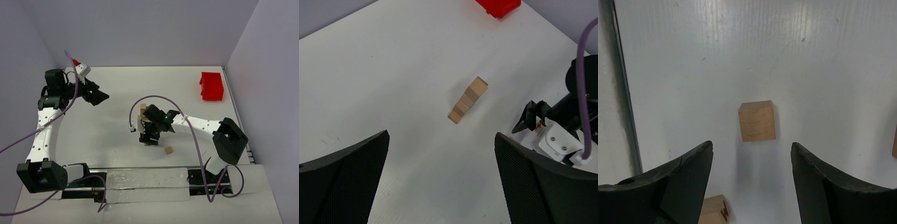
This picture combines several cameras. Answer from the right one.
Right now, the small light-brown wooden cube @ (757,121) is 1.2in from the gripper tips.
